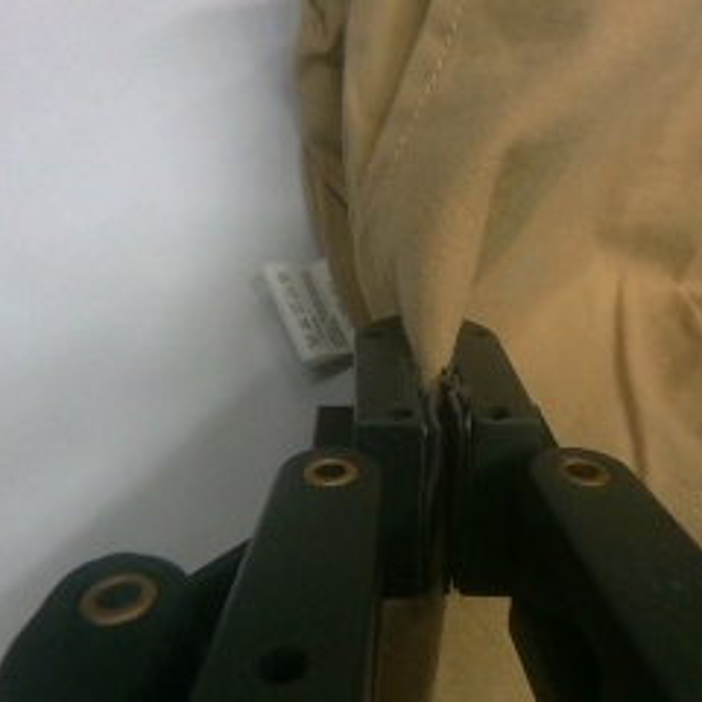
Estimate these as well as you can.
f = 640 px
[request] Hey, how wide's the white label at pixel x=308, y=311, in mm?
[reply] 15
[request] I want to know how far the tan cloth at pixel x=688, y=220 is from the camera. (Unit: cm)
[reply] 18.3
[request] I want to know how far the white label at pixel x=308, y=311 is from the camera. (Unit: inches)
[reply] 5.9
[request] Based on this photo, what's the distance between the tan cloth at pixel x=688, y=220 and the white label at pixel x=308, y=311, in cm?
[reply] 11.5
